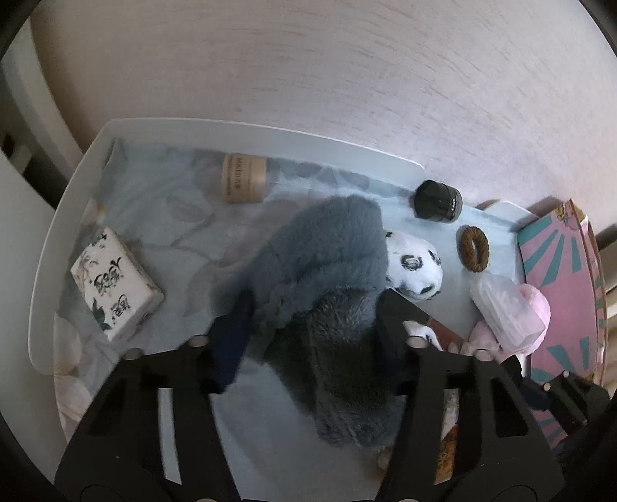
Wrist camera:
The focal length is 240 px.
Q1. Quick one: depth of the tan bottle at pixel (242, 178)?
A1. About 17.1 centimetres

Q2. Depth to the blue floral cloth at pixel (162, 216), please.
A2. About 18.7 centimetres

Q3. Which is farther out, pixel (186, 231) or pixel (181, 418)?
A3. Pixel (186, 231)

